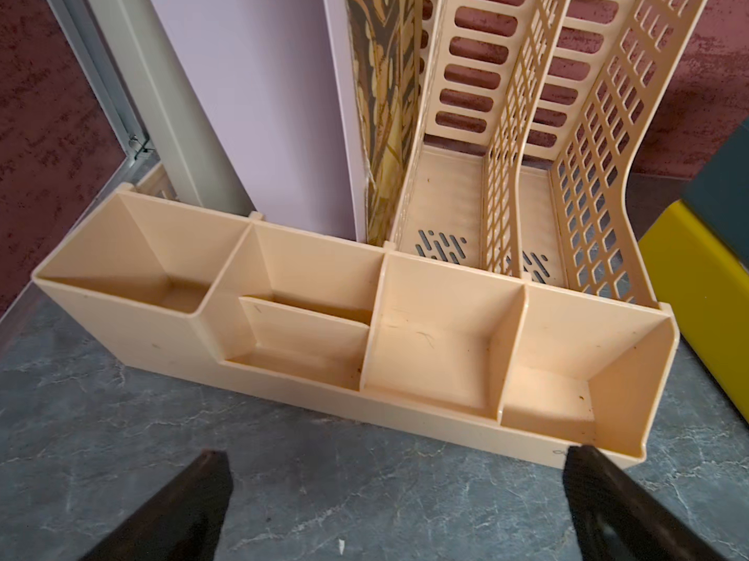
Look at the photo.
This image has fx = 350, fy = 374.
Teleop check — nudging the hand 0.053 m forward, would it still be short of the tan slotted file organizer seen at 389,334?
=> yep
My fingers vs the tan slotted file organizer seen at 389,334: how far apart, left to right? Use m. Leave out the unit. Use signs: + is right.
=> -0.005
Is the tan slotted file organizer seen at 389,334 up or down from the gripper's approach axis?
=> down
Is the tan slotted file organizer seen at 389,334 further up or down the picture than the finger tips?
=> up
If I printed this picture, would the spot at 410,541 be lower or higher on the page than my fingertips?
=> lower
